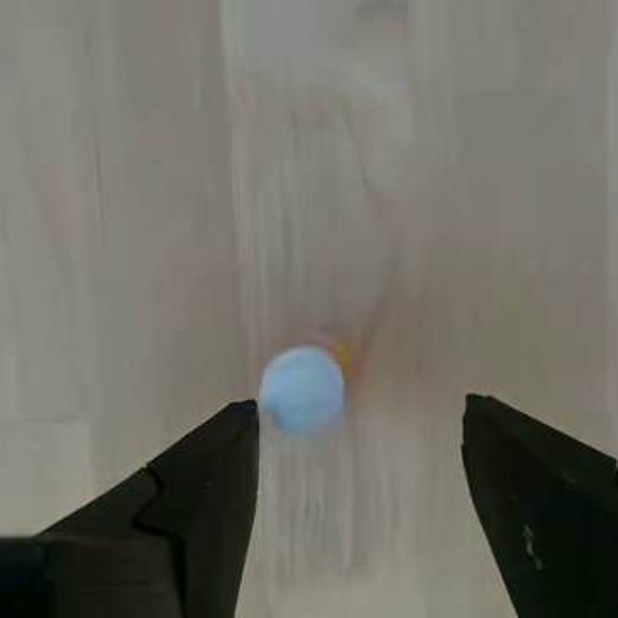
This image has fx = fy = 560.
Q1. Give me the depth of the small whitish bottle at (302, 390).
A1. Roughly 11 cm.

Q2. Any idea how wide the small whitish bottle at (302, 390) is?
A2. Roughly 2 cm.

